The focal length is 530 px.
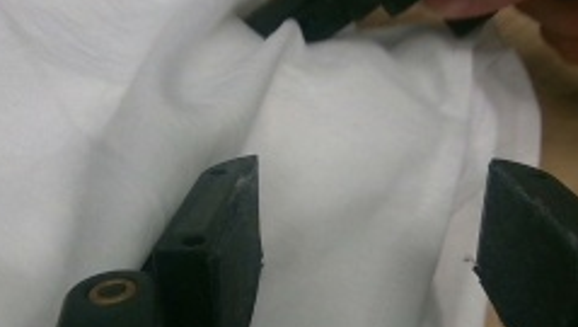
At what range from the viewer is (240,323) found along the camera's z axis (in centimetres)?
8.8

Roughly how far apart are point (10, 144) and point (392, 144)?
0.102m

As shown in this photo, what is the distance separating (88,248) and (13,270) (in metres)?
0.014

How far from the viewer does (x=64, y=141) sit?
0.428ft

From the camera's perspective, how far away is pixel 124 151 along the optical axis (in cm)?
12.6

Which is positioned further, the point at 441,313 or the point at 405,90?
the point at 405,90

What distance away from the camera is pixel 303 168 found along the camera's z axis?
14.0 cm

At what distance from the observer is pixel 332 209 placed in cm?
13.5

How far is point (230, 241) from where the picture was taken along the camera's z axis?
84 mm

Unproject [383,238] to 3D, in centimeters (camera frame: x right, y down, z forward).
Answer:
(2.4, 1.9, 13.3)

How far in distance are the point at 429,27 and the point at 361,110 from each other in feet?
0.172

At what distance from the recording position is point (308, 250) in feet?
0.415

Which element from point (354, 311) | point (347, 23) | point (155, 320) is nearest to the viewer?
point (155, 320)

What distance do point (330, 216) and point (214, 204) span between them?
0.175 feet

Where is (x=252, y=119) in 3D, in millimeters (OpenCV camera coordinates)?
(-10, -12, 146)

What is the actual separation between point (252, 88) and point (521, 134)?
99 millimetres

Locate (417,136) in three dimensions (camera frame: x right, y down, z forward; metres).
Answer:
(0.040, -0.008, 0.162)

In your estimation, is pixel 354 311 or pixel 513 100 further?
pixel 513 100

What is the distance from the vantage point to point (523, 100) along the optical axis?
189mm

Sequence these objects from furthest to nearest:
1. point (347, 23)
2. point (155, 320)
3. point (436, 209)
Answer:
point (347, 23)
point (436, 209)
point (155, 320)

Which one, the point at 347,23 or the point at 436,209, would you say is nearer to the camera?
the point at 436,209

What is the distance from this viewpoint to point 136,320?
65mm
